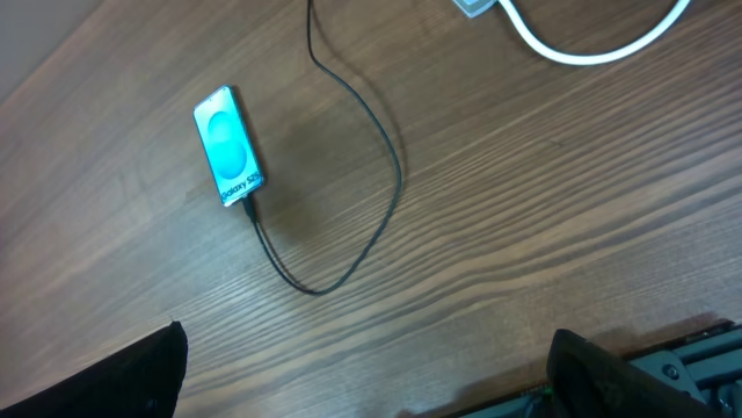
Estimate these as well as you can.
Would the phone near (x=225, y=138) remain out ahead of the end effector after it moves 680 mm forward?
Answer:
No.
Sideways distance, fingertips to the phone near (x=225, y=138), in mm? Positive means left.
Answer:
+184
